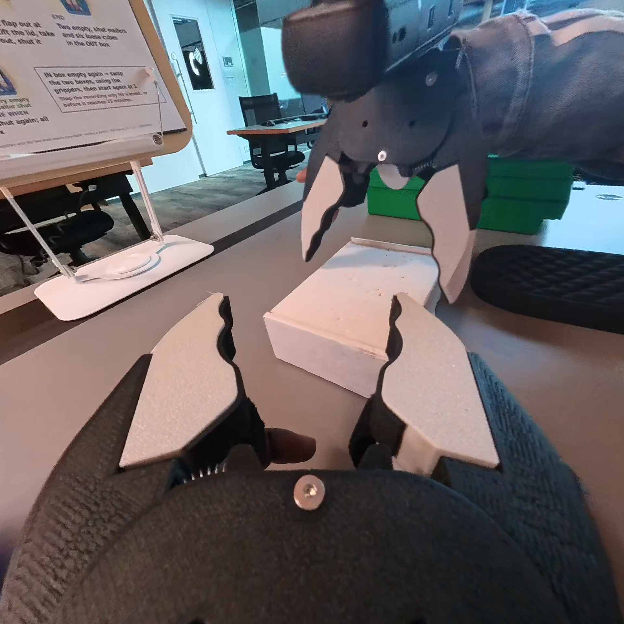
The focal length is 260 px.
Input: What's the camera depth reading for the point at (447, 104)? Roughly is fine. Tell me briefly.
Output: 14cm.
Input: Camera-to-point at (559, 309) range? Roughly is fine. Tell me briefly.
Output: That's 24cm.
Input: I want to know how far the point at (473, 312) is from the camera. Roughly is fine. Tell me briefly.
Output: Roughly 26cm.
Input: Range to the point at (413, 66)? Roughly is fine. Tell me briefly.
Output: 14cm, roughly.
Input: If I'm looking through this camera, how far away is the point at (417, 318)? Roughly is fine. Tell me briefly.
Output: Its depth is about 10cm.
